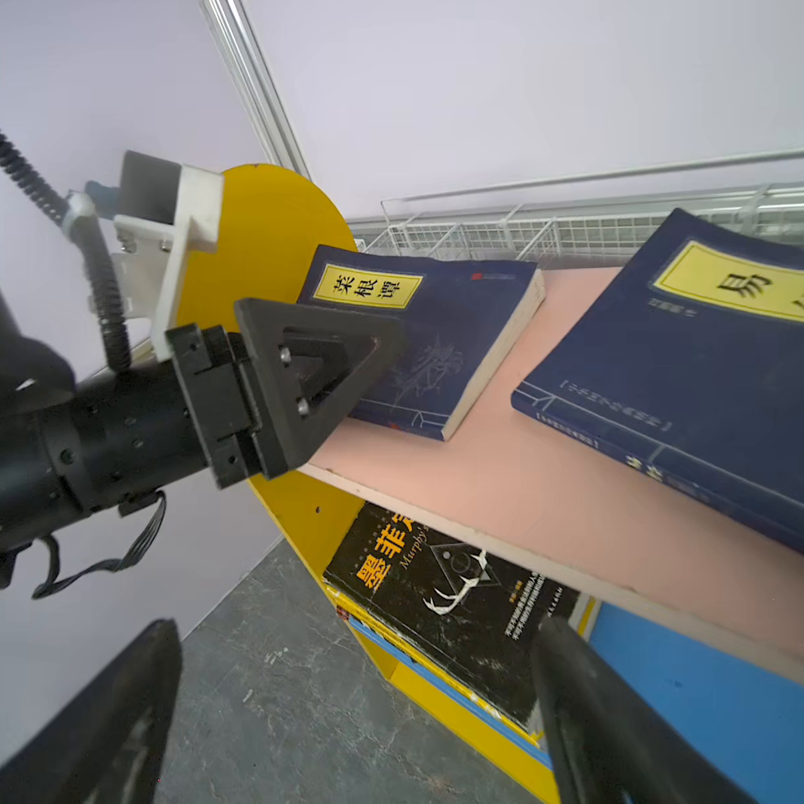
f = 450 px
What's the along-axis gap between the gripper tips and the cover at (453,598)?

19.6 cm

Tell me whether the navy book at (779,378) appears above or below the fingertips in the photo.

above

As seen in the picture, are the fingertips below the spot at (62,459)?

yes

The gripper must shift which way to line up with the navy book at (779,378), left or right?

right

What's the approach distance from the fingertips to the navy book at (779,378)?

8.5 cm

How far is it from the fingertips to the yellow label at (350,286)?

28.6 cm

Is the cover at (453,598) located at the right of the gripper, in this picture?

yes

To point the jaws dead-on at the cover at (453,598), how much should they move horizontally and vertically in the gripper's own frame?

right: 8.4 cm and down: 22.4 cm

